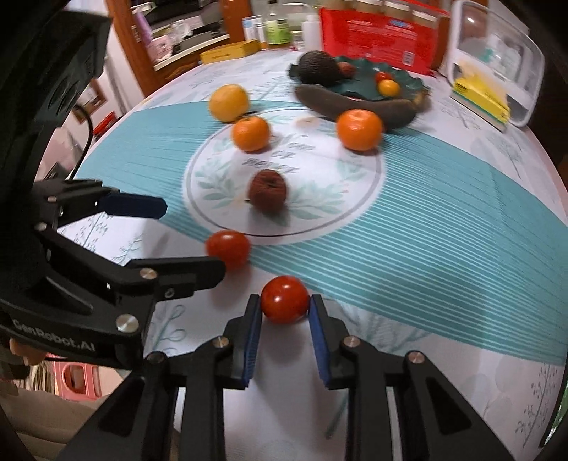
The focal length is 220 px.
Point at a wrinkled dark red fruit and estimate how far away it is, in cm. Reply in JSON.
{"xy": [267, 192], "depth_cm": 14.6}
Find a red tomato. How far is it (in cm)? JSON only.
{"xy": [285, 300], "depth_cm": 10.8}
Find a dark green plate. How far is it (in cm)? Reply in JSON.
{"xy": [408, 85], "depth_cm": 25.5}
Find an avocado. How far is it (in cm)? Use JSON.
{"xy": [317, 68], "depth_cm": 23.5}
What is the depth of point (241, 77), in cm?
34.9
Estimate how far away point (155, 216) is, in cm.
15.3
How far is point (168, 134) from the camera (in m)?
0.26
